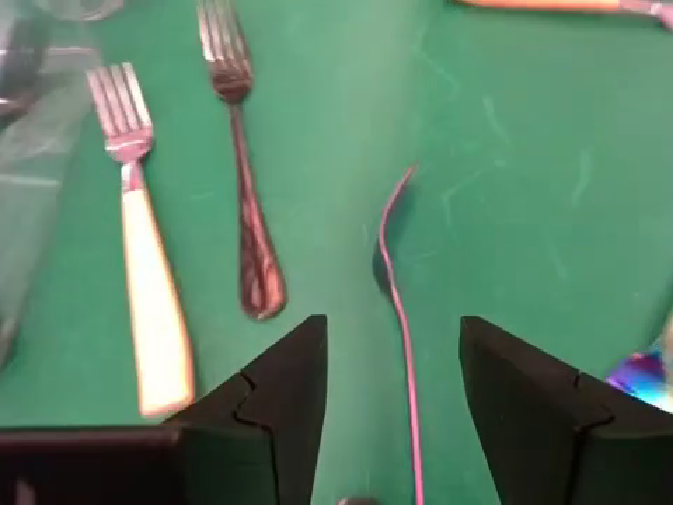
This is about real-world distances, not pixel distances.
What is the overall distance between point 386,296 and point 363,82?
0.14 meters

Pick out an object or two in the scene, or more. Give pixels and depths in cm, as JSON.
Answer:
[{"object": "cream fork", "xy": [152, 281], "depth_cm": 19.6}, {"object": "dark fork", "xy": [243, 183], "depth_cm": 22.9}]

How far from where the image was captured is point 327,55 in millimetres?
275

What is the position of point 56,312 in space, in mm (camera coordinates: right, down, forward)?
(-122, 26, 200)

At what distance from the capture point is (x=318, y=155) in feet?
0.78

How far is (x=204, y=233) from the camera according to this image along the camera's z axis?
0.712 ft

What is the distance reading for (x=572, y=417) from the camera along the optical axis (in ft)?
0.20

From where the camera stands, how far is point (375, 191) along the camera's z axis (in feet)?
0.73

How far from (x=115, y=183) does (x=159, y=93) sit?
0.07m

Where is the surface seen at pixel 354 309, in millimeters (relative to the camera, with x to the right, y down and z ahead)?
(8, 24, 193)

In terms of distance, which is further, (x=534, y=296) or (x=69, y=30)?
(x=69, y=30)

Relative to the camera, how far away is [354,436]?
0.17 metres

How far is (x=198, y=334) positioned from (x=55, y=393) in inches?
2.31

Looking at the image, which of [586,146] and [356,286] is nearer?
[356,286]

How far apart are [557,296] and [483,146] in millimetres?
87

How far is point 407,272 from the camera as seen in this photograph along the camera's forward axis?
0.20m

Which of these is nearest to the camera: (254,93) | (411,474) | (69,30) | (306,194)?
(411,474)

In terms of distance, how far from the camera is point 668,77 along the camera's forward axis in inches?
9.85
